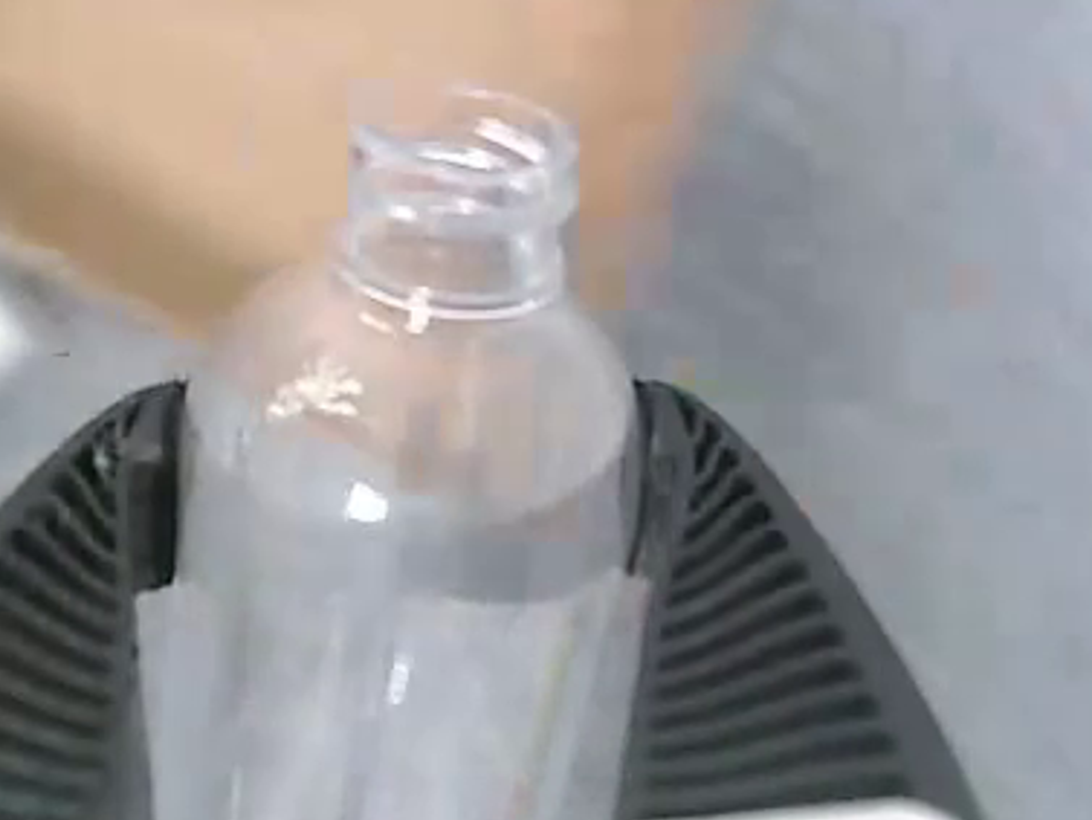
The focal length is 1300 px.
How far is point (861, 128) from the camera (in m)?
0.330
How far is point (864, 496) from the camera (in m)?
0.307
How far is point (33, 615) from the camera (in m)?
0.097
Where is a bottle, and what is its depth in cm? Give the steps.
Position in the image: (346, 615)
Edges: (183, 499), (624, 499)
Apparent span = 624 - 183 = 441 px
Real span ≈ 3.9 cm
Distance = focal length * real span / apparent span = 1300 * 3.9 / 441 = 11.5 cm
